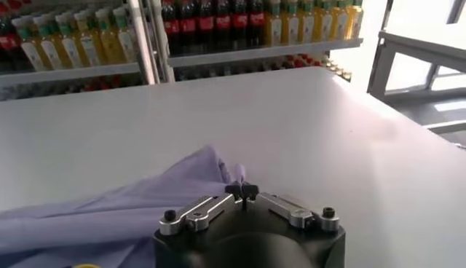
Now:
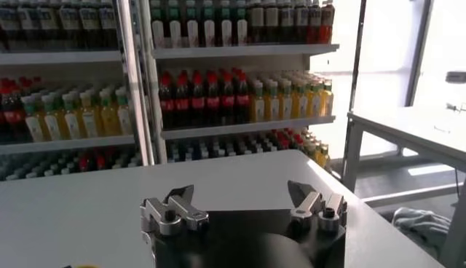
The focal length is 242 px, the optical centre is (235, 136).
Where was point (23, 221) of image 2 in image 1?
[19, 137]
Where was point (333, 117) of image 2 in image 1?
[361, 40]
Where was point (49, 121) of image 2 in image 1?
[47, 47]
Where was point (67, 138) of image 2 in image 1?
[69, 66]
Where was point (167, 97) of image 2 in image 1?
[171, 17]
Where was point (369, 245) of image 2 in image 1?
[409, 158]
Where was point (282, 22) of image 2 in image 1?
out of view
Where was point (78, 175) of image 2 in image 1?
[76, 94]
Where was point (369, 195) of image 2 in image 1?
hidden
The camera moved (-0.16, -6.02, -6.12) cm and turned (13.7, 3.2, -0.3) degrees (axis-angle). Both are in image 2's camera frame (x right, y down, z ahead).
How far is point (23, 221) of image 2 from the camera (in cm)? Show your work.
Same point in image 1: (19, 137)
Lens distortion: small
Without the rotation = (19, 137) rotated by (-13.7, -3.2, 0.3) degrees = (-14, 196)
Shift in x = -14 - 23 = -37 px
Pixels from centre = -14 - 235 = -249 px
Depth = (focal length * move right - pixels from centre * move ahead) / shift = (242 * (-0.16) - (-249) * (-6.12)) / (-37) = (-38.72 - 1523.88) / (-37) = -1562.6 / (-37) = 42.2 cm
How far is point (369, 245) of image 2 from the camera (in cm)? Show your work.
Same point in image 1: (409, 158)
Lens distortion: small
Without the rotation = (409, 158) rotated by (-13.7, -3.2, 0.3) degrees = (397, 218)
Shift in x = 397 - 369 = 28 px
Pixels from centre = 397 - 235 = 162 px
Depth = (focal length * move right - pixels from centre * move ahead) / shift = (242 * (-0.16) - 162 * (-6.12)) / 28 = (-38.72 - (-991.44)) / 28 = 952.72 / 28 = 34.0 cm
